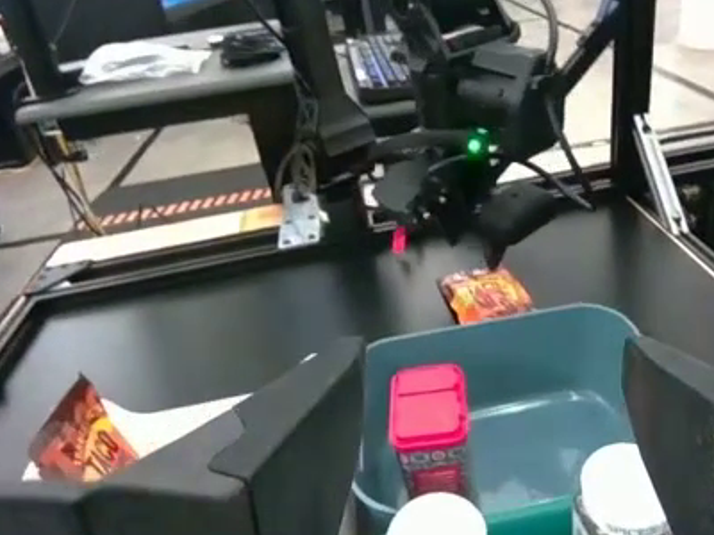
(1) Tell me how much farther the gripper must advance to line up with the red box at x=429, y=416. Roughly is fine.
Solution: Something like 20 cm.
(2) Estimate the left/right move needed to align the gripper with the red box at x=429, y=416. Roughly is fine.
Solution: For the red box at x=429, y=416: 2 cm to the left.
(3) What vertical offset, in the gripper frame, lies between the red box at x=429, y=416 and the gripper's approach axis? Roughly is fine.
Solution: That's 15 cm down, gripper frame.
